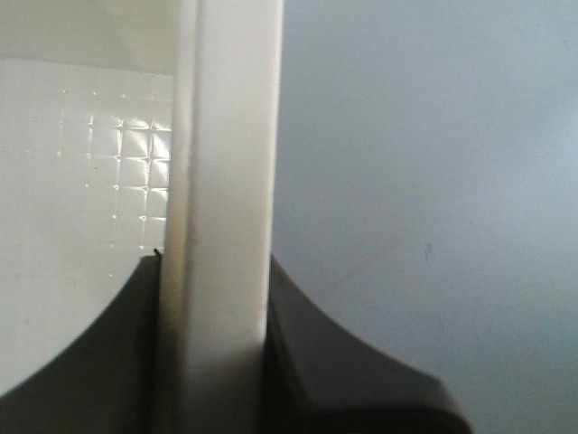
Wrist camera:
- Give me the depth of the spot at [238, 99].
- About 8.8 cm.
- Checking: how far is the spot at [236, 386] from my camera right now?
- About 8.6 cm.
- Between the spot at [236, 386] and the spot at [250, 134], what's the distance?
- About 4.9 cm.
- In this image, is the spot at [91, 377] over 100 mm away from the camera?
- No.
